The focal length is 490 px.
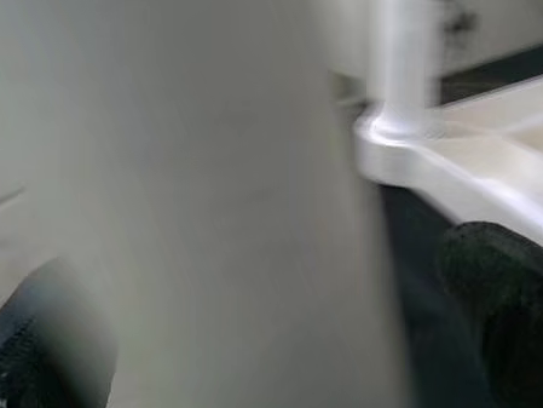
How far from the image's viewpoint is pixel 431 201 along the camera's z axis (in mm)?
313

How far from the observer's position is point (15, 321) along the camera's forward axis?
71 mm

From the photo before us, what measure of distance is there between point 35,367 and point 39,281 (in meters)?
0.020

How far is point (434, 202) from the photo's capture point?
0.310 meters

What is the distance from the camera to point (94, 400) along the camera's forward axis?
0.085 meters

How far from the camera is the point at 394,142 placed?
12.38 inches

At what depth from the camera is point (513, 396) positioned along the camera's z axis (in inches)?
3.07

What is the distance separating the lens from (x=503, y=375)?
0.080m

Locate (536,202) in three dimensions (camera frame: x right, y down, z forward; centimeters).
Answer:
(14.9, -0.1, 28.2)

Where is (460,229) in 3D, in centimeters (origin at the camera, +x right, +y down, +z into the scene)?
(4.0, 0.5, 10.6)

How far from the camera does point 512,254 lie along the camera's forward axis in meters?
0.083

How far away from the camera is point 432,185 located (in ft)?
0.994

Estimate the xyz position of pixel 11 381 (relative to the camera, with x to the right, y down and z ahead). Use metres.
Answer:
(-0.036, 0.024, 0.066)
